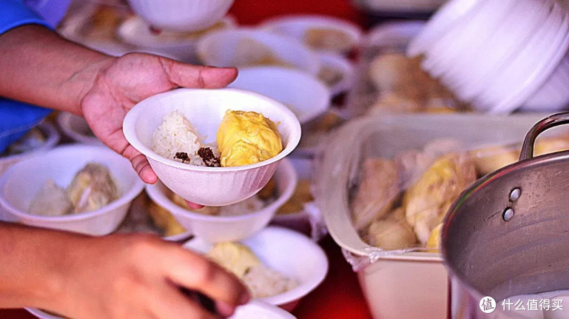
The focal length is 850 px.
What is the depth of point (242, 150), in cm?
61.4
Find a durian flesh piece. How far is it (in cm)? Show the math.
Pixel: (437, 192)
Edges: (412, 226), (465, 154)
Size in pixels = sqrt((465 - 412)^2 + (226 - 154)^2) = 89 px
Actual size ≈ 7.7 cm
Distance from the camera = focal length * actual size / size in pixels = 850 * 7.7 / 89 = 73.5 cm
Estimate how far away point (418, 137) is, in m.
0.85
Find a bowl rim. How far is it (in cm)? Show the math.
Pixel: (194, 168)
Edges: (122, 130), (300, 134)
Size in pixels = sqrt((300 - 122)^2 + (134 - 130)^2) = 178 px
Actual size ≈ 12.8 cm
Distance from the camera = focal length * actual size / size in pixels = 850 * 12.8 / 178 = 61.1 cm
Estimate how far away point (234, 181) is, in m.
0.60
